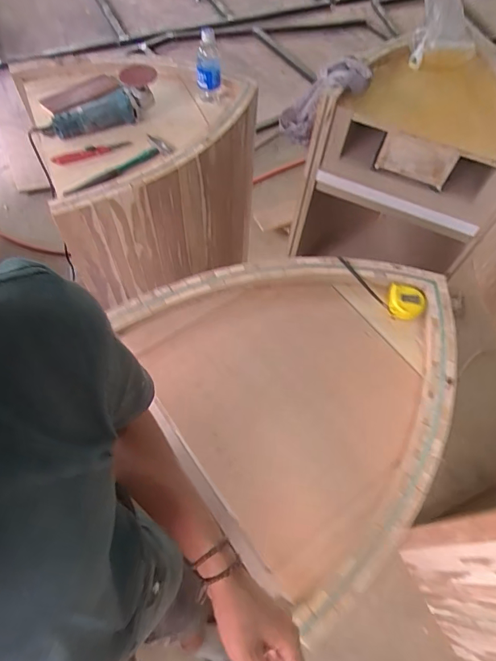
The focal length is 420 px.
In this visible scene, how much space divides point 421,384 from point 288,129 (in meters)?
1.15

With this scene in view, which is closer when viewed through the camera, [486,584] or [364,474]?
[364,474]

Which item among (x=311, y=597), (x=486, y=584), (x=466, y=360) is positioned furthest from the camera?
(x=466, y=360)

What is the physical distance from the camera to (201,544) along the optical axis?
434mm

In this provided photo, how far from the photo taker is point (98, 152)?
3.691ft

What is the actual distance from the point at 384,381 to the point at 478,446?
163.1cm

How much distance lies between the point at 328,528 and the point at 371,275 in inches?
20.05

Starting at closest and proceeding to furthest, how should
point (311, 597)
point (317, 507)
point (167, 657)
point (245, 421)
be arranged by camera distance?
point (311, 597) → point (317, 507) → point (245, 421) → point (167, 657)

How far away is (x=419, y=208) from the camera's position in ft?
4.74

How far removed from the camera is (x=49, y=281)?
0.22 metres

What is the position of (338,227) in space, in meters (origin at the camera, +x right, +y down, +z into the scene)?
(0.377, -0.427, 1.757)

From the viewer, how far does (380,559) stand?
0.62 m

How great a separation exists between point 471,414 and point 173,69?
201.1cm

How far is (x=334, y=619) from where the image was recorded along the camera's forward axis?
1.34 meters

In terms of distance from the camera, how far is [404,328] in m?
0.86

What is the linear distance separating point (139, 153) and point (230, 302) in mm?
569

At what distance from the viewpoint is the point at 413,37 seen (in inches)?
56.04

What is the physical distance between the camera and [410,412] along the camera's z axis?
751mm

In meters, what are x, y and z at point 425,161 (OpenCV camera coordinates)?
(0.545, -0.518, 1.299)

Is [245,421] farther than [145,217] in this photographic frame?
No

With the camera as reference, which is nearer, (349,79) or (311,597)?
(311,597)

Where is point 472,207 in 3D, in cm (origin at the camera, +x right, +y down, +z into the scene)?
(72.4, -39.5, 136.1)

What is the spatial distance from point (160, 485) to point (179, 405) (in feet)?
0.97
